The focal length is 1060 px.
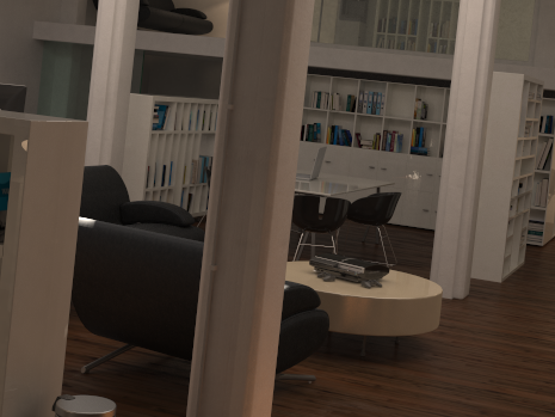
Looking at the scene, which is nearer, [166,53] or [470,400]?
[470,400]

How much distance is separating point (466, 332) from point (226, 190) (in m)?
4.95

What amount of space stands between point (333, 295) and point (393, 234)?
8.69m

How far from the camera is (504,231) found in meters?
13.6

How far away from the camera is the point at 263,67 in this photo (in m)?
6.11

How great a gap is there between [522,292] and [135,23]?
606 cm

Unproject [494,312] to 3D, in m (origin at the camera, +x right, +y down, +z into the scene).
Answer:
(2.39, 1.13, 11.67)

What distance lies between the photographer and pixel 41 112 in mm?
21001

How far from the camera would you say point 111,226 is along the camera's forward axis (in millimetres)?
7462

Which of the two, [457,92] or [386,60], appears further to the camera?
[386,60]

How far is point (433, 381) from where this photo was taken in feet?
28.1

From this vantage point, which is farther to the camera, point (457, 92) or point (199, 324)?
point (457, 92)

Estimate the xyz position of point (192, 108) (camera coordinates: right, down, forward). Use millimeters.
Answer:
(-1261, -1497, 15770)

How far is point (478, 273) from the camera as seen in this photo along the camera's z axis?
13.8 m

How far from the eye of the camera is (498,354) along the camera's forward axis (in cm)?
973

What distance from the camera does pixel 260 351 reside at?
20.8 ft

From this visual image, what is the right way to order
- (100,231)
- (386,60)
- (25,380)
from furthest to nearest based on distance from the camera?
(386,60), (100,231), (25,380)

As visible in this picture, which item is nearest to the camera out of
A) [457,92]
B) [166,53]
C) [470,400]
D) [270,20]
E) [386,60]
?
[270,20]

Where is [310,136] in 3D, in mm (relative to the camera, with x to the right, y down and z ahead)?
(605, -1294, 19056)

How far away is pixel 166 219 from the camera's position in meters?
11.6

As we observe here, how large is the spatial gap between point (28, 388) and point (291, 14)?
8.19 ft

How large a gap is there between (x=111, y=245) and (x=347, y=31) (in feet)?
41.4

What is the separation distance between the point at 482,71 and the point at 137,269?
19.9 feet
